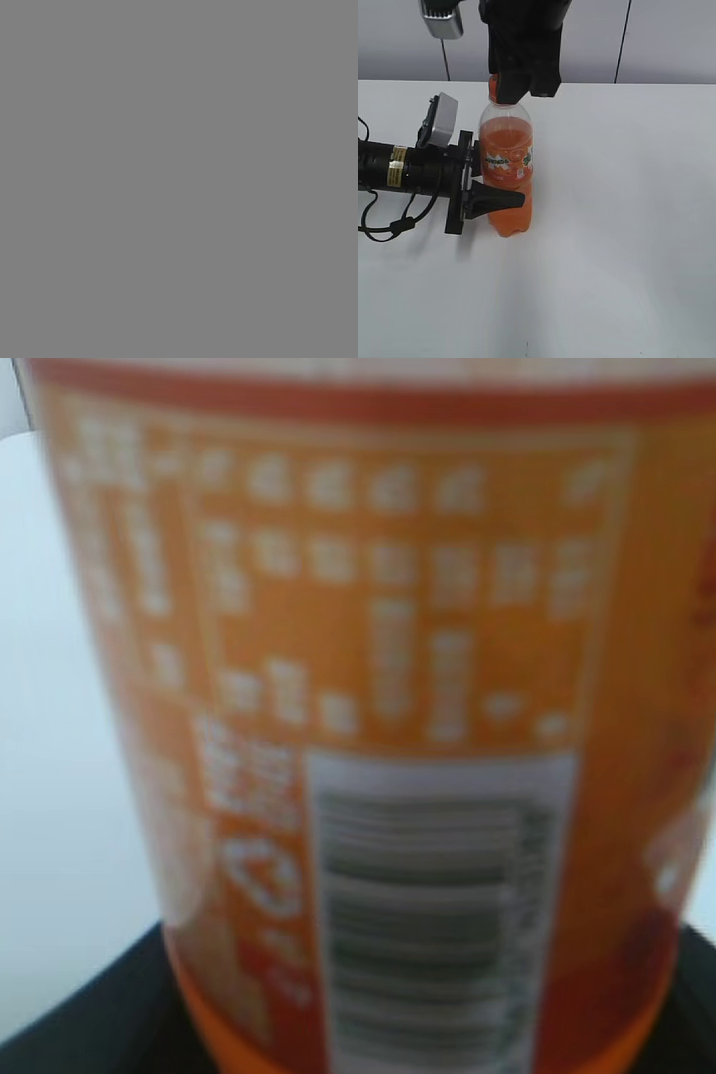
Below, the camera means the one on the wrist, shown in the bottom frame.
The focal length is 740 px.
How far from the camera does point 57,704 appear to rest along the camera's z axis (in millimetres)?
298

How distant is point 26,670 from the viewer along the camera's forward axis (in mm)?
318

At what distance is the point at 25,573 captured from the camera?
386 mm

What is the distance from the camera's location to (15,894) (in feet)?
0.731

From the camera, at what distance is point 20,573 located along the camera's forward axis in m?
0.386

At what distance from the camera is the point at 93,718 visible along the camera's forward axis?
29.0cm

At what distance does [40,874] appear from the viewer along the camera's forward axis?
228 millimetres

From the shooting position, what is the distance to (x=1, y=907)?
219mm
